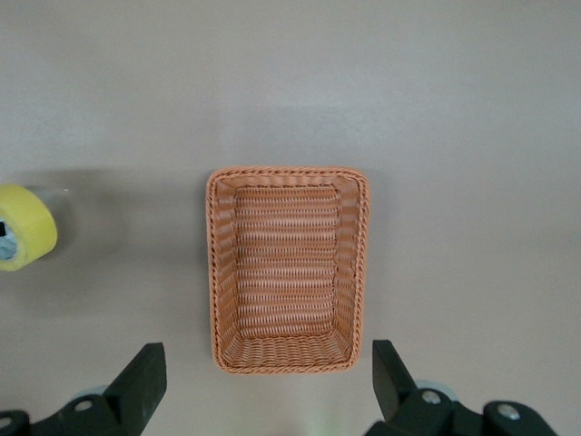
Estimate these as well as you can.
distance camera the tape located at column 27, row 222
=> It's 47.1 centimeters away.
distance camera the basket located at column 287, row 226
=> It's 58.7 centimeters away.
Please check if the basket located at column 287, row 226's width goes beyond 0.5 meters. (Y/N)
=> N
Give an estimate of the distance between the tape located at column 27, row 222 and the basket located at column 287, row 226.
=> They're about 36.9 centimeters apart.
